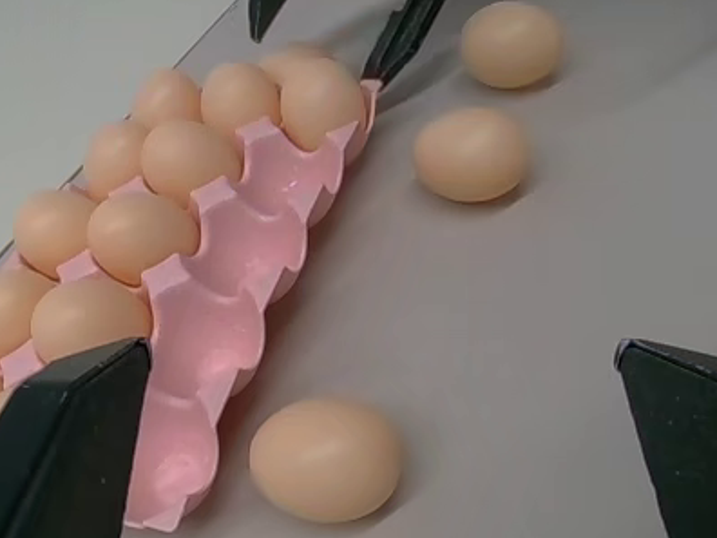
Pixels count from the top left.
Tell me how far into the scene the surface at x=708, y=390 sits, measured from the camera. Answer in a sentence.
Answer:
Its depth is about 3.2in.
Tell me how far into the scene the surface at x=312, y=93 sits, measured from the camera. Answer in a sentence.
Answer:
Its depth is about 12.6in.
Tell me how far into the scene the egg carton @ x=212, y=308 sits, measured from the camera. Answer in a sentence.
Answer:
Its depth is about 10.6in.
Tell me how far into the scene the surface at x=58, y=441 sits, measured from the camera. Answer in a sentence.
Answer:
Its depth is about 2.6in.
